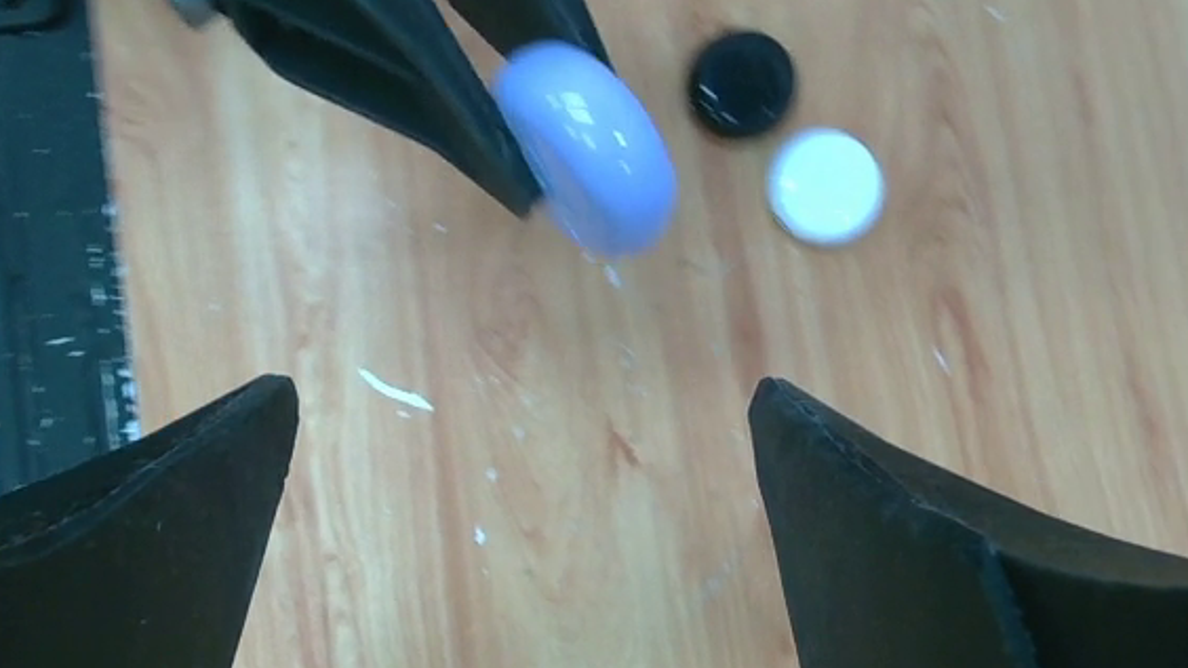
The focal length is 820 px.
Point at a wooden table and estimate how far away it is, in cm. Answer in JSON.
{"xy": [1026, 393], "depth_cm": 36.6}
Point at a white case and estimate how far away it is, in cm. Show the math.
Pixel: (826, 184)
Opposite edges: (767, 187), (883, 187)
Size in pixels = 883 - 767 = 116 px
Physical size ≈ 5.0 cm
Depth = focal length × physical size / size in pixels = 820 × 5.0 / 116 = 35.3 cm
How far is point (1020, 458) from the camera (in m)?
0.363
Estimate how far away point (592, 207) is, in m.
0.167
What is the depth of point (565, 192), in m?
0.170
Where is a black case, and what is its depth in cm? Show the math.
Pixel: (742, 83)
Opposite edges: (687, 84), (795, 84)
Size in pixels = 795 - 687 = 108 px
Physical size ≈ 4.7 cm
Depth = focal length × physical size / size in pixels = 820 × 4.7 / 108 = 35.7 cm
